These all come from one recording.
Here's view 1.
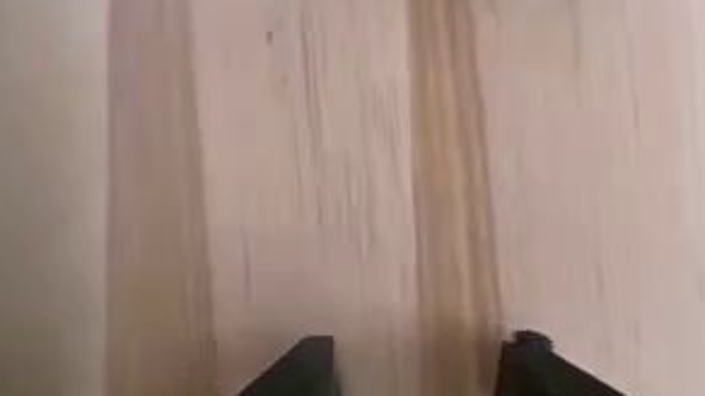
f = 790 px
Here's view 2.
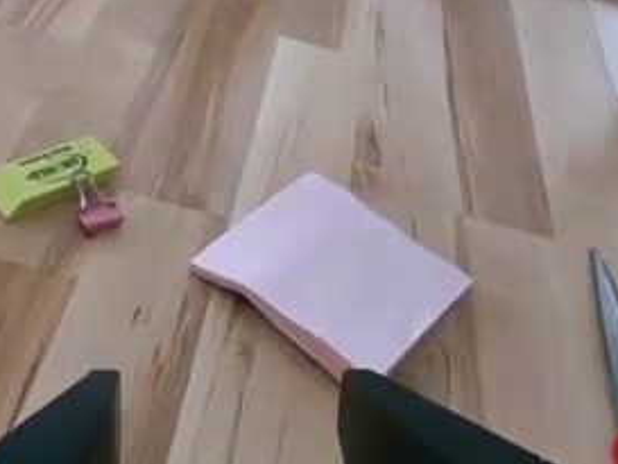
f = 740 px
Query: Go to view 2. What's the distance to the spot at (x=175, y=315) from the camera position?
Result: 23.7cm
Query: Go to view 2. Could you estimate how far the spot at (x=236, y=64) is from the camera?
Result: 35.2cm
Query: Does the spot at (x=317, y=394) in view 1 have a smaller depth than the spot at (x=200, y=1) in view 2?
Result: yes
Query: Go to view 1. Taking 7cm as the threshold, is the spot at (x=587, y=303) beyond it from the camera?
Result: yes
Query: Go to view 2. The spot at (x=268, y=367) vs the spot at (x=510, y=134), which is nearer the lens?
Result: the spot at (x=268, y=367)
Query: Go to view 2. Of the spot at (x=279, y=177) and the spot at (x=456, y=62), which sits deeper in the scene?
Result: the spot at (x=456, y=62)
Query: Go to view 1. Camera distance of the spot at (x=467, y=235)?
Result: 11.2cm
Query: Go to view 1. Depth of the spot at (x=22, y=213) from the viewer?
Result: 10.9cm
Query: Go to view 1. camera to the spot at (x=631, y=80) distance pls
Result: 11.8cm
